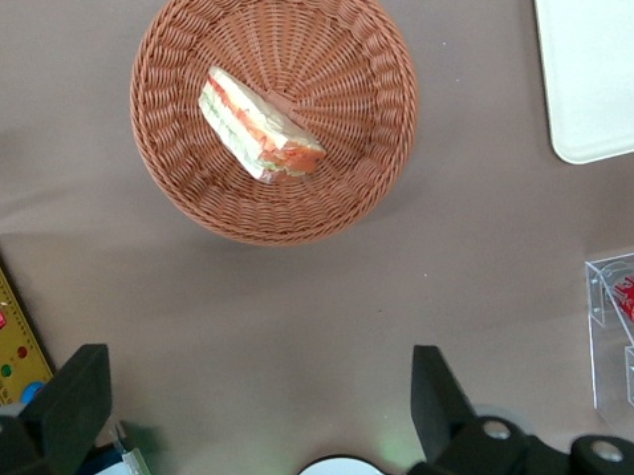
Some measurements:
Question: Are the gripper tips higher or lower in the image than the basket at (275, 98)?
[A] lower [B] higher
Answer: [A] lower

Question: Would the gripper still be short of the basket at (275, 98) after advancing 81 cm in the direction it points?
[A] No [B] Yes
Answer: [A] No

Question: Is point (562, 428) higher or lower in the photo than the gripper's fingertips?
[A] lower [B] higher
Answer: [A] lower

